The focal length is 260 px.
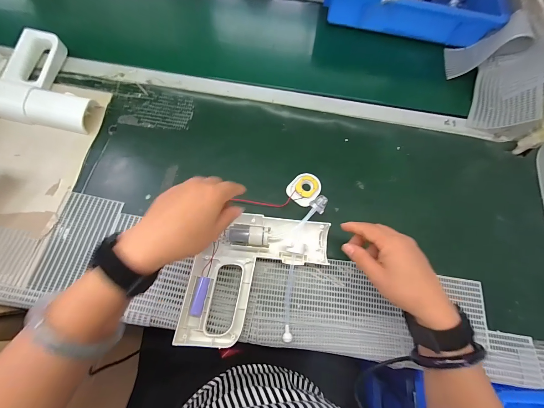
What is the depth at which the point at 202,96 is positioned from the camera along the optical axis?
1.640 feet

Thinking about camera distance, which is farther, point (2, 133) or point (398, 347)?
point (2, 133)

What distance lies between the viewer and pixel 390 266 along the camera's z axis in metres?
0.292

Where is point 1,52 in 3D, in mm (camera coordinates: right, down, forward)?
(-525, -293, 506)

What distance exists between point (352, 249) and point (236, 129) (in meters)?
0.298

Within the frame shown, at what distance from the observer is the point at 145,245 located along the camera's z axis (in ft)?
0.720

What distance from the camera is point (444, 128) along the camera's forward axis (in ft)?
1.660

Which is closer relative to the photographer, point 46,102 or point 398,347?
point 398,347

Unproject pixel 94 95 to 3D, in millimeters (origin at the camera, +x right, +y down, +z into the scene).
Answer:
(-319, -195, 470)

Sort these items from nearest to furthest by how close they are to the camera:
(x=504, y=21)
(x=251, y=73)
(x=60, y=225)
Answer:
(x=60, y=225)
(x=504, y=21)
(x=251, y=73)

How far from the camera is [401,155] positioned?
1.609 ft

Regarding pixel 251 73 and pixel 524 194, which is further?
pixel 251 73

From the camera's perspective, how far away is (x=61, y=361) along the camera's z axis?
0.212 m

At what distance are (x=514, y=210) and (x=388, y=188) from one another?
0.224 metres

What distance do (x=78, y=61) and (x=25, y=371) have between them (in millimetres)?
547

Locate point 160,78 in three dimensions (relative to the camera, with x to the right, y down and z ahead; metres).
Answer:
(-0.214, -0.241, 0.504)

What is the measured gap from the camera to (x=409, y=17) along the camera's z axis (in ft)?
1.811

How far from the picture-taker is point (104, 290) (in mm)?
215

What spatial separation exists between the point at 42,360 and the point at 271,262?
0.876 feet

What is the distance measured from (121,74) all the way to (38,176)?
0.782 feet

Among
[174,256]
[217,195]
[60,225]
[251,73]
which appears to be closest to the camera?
[174,256]

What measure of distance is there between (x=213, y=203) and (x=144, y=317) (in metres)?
0.223

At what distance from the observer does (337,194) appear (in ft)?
1.484
